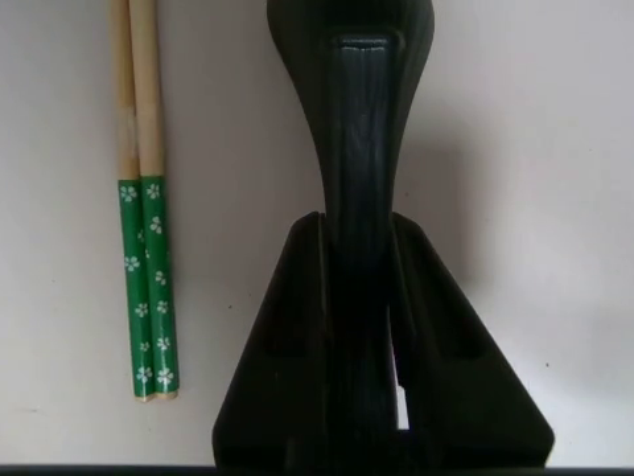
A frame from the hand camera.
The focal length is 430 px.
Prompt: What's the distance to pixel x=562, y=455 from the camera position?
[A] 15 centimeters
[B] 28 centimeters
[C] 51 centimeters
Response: [A]

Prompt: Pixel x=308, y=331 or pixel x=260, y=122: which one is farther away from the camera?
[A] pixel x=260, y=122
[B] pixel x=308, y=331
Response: [A]

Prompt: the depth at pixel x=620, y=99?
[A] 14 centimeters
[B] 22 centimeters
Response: [A]

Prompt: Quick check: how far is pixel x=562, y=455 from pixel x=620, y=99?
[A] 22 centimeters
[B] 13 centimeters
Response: [B]

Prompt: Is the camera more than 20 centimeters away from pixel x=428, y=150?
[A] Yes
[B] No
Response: [B]

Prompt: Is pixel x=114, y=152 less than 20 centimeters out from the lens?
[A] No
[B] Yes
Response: [B]

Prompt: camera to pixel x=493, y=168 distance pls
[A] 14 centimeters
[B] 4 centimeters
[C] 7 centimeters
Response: [A]

